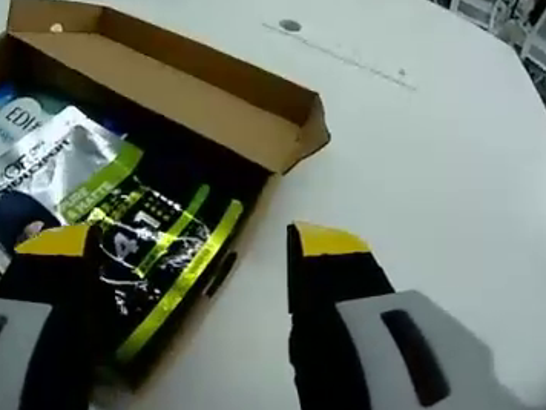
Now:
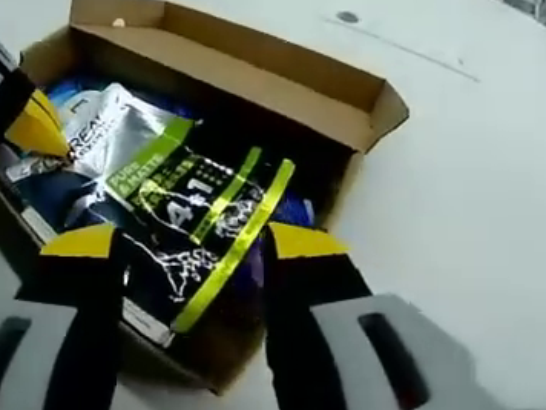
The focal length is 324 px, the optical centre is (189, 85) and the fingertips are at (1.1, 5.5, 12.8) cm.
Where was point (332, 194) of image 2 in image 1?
[244, 221]
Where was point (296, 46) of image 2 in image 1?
[231, 58]
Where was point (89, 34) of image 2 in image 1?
[24, 42]
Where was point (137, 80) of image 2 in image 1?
[75, 92]
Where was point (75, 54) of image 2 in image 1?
[12, 61]
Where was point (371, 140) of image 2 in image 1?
[291, 161]
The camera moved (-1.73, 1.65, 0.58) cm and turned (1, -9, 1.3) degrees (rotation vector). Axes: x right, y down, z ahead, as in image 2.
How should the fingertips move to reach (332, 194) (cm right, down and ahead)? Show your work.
Same point in image 1: (244, 221)
Lens distortion: too large to triangulate
Estimated depth ≈ 17.8 cm
Right of the camera ≈ 8.8 cm
Down from the camera ≈ 6.7 cm
Offset = (right, down, depth) - fingertips = (8.8, 6.7, 17.8) - (1.1, 5.5, 12.8) = (7.7, 1.2, 5.0) cm
Between the fingers? no
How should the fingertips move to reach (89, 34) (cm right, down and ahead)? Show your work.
Same point in image 1: (24, 42)
Lens distortion: too large to triangulate
Estimated depth ≈ 30.2 cm
Right of the camera ≈ -9.7 cm
Down from the camera ≈ -4.9 cm
Offset = (right, down, depth) - fingertips = (-9.7, -4.9, 30.2) - (1.1, 5.5, 12.8) = (-10.8, -10.4, 17.4) cm
Between the fingers? no
